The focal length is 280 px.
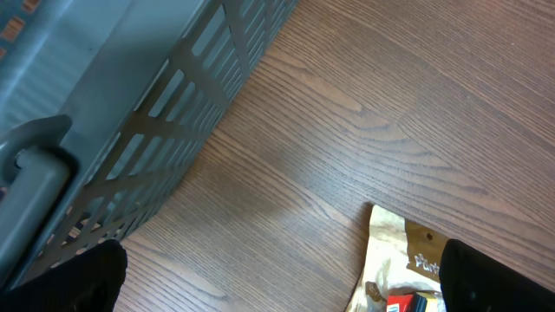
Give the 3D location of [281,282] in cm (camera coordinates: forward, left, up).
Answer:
(34.3, -0.3, -15.3)

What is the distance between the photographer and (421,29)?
1.140ft

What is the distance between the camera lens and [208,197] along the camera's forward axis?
1.125 ft

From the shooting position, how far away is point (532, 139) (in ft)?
1.139

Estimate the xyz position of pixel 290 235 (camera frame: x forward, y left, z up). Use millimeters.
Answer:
(343, -15, -95)

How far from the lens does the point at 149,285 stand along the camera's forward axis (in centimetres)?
34.3

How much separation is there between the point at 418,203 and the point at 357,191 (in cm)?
7.7

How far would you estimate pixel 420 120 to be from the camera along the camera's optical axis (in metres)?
0.346

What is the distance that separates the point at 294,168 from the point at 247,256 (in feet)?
0.397

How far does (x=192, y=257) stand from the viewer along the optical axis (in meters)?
0.343

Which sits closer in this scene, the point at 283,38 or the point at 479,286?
the point at 479,286

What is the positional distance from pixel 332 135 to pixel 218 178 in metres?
0.149

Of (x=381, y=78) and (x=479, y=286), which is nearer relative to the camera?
(x=479, y=286)

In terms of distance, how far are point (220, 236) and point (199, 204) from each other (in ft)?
0.153

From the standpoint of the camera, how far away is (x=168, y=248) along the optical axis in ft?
1.124

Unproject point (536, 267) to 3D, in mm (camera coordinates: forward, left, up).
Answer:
(345, -319, -137)

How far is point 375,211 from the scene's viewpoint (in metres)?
0.330

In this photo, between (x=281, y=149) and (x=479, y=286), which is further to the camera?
(x=281, y=149)

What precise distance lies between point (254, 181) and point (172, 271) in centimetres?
15.0

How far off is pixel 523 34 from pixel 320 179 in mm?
313

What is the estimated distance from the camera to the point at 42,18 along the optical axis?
33.1 centimetres
